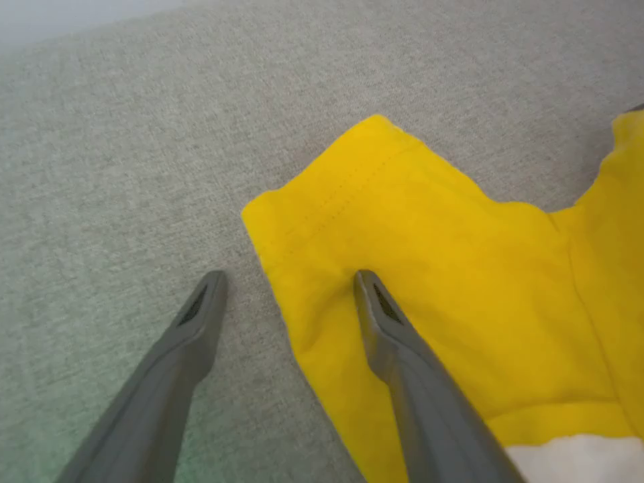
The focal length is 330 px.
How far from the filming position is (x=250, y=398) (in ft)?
0.298

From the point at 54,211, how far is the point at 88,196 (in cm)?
1.2

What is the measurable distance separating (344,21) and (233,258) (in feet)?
0.472

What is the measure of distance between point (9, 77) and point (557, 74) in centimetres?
26.2

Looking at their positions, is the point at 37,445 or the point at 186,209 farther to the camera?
the point at 186,209

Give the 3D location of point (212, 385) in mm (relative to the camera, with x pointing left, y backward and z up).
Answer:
(30, -90, -40)

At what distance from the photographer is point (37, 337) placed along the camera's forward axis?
0.088 m

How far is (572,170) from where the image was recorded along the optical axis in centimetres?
14.1

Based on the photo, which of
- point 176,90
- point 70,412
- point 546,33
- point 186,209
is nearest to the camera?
point 70,412

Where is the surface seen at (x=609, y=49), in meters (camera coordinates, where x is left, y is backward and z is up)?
(-0.170, -0.192, 0.113)

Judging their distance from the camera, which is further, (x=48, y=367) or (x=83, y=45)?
(x=83, y=45)

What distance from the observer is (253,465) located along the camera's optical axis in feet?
0.279

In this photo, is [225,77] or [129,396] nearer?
[129,396]

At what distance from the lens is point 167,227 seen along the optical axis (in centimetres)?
10.6

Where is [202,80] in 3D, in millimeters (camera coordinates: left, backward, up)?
(51, -138, 69)

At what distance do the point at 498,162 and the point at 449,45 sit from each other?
0.078 m

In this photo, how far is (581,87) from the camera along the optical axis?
16.9cm

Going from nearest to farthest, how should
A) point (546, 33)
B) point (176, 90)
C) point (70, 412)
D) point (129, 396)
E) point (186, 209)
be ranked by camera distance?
point (129, 396)
point (70, 412)
point (186, 209)
point (176, 90)
point (546, 33)

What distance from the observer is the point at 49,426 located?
80mm

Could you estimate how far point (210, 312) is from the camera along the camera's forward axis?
85mm

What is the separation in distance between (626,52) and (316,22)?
18.6 centimetres

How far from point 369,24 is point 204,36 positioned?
0.085 m

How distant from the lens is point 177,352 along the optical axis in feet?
0.236
